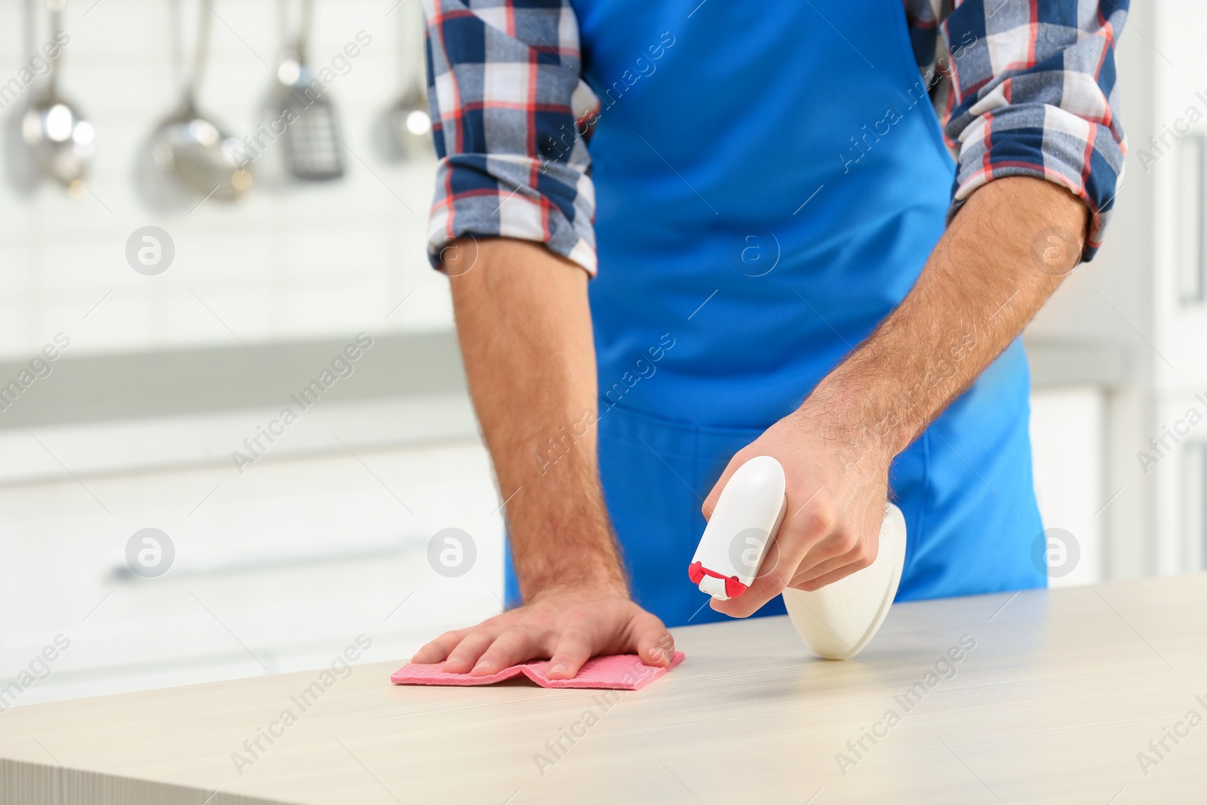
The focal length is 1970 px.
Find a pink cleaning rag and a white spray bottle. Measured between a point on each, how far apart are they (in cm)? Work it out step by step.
Pink cleaning rag: at (540, 674), depth ≈ 133.0 cm
White spray bottle: at (753, 541), depth ≈ 123.3 cm
Gap across the image ≈ 16.7 cm
Depth gap = 133.0 - 123.3 = 9.7 cm
Straight-line distance = sqrt(gap across the image^2 + depth gap^2) = sqrt(16.7^2 + 9.7^2) = 19.3 cm
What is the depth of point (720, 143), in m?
1.730
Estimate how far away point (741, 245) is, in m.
1.721
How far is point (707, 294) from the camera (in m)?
1.722
